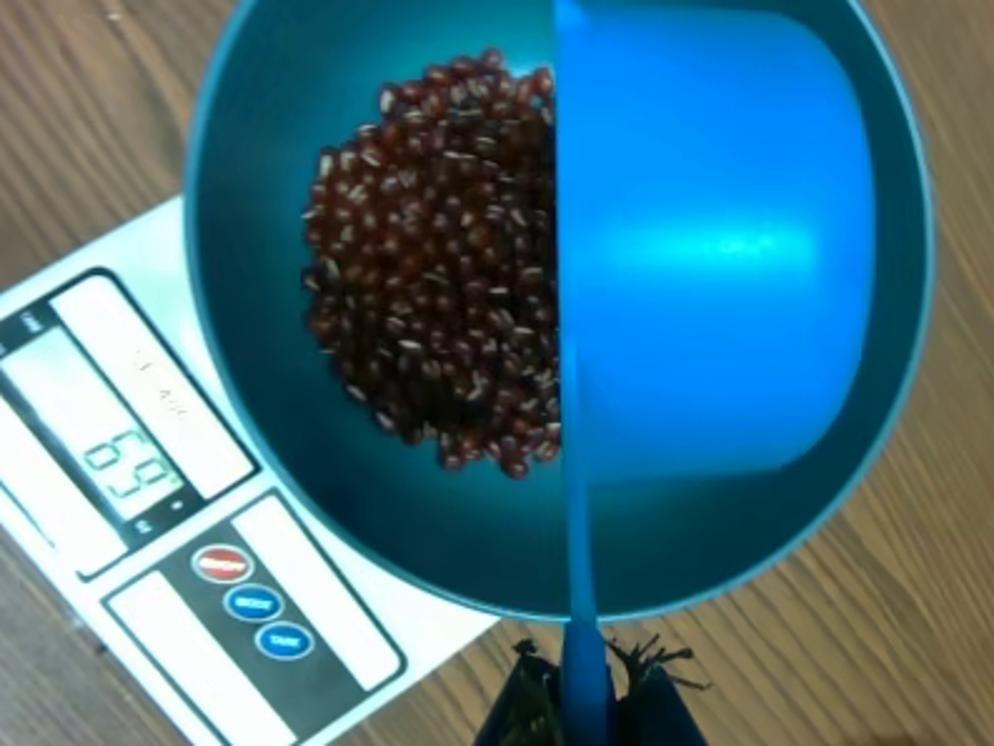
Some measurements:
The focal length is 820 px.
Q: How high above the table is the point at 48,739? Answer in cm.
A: 0.0 centimeters
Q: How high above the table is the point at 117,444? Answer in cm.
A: 1.8 centimeters
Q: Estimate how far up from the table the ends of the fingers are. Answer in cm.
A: 18.2 centimeters
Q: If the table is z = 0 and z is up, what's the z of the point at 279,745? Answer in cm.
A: 1.7 centimeters
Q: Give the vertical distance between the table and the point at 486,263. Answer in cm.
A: 5.5 centimeters
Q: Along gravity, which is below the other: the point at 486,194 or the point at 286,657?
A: The point at 286,657
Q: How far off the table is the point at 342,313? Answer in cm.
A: 4.9 centimeters
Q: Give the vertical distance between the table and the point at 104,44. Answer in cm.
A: 0.0 centimeters
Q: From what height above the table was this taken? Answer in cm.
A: 26.9 centimeters
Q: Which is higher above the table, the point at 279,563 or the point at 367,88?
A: The point at 367,88
